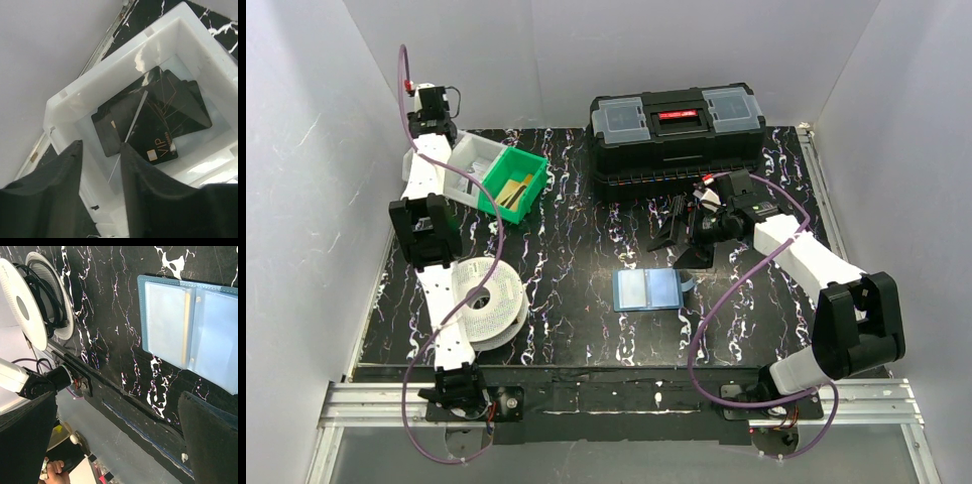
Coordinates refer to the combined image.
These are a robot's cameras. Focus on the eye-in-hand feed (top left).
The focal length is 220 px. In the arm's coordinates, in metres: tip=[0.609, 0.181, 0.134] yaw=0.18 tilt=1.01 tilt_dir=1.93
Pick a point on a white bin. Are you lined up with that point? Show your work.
White bin: pixel (214, 65)
Where the gripper would land, going straight down: (125, 145)
Offset right in the picture ≈ 0.084 m
Offset up in the picture ≈ 0.064 m
Picture right, in the arm's axes = (cos(yaw), sin(yaw)) = (cos(0.18), sin(0.18)) = (0.984, 0.179)
Picture up, in the arm's axes = (-sin(yaw), cos(yaw)) = (-0.179, 0.984)
Move = offset right · picture right + offset up · picture up = 0.084 · (0.984, 0.179) + 0.064 · (-0.179, 0.984) = (0.071, 0.078) m
Goal = tip + move = (0.609, 0.181) + (0.071, 0.078) = (0.680, 0.259) m
Length of the move = √(0.071² + 0.078²) = 0.105 m
Lined up (within 0.02 m)? 0.105 ≥ 0.02, so no
